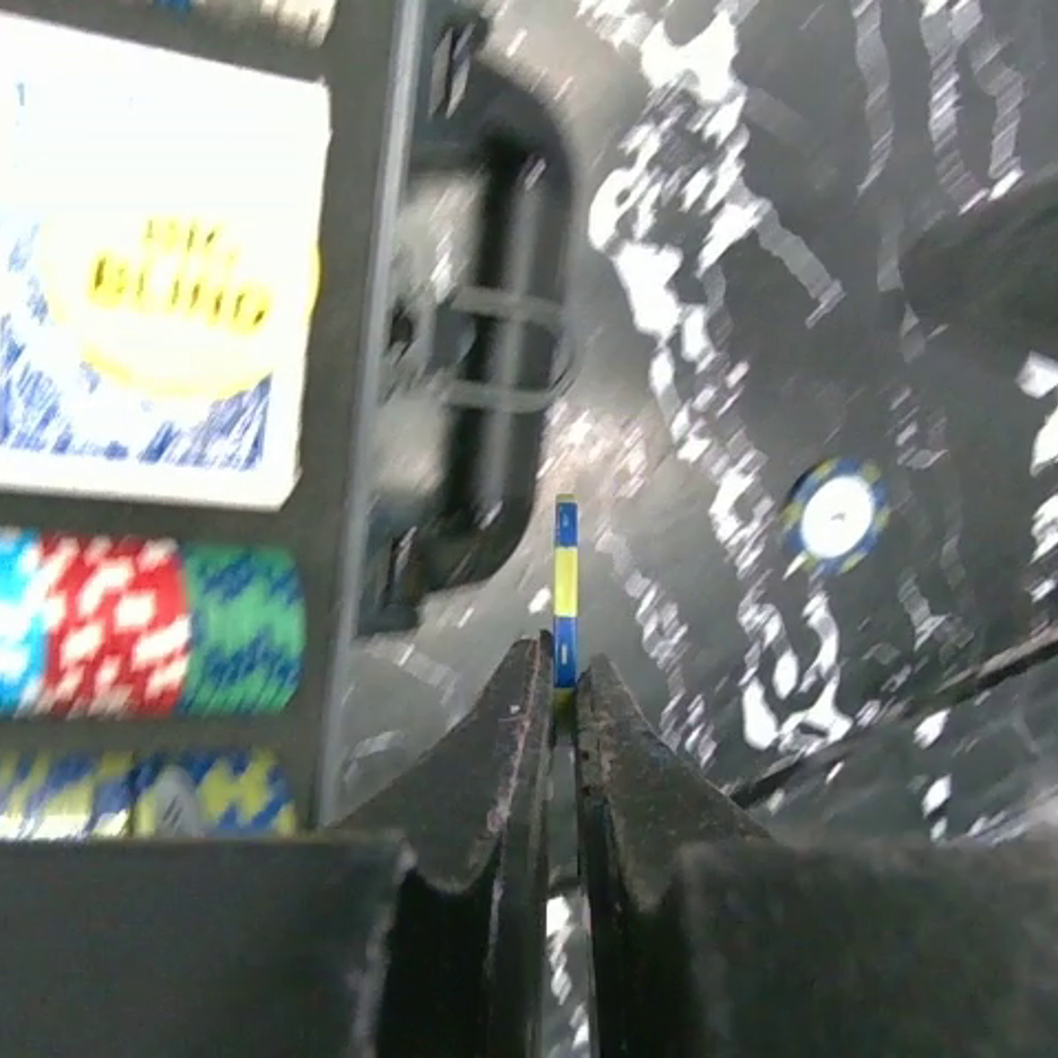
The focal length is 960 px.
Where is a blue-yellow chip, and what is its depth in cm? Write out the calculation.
Position in the image: (838, 501)
Edge pixels: (811, 562), (861, 461)
Size in pixels = sqrt((861 - 811)^2 + (562 - 461)^2) = 113 px
Physical size: about 4.0 cm
Depth = focal length * physical size / size in pixels = 960 * 4.0 / 113 = 34.0 cm
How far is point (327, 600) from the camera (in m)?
0.230
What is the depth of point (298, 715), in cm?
23.3
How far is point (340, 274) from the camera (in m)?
0.215
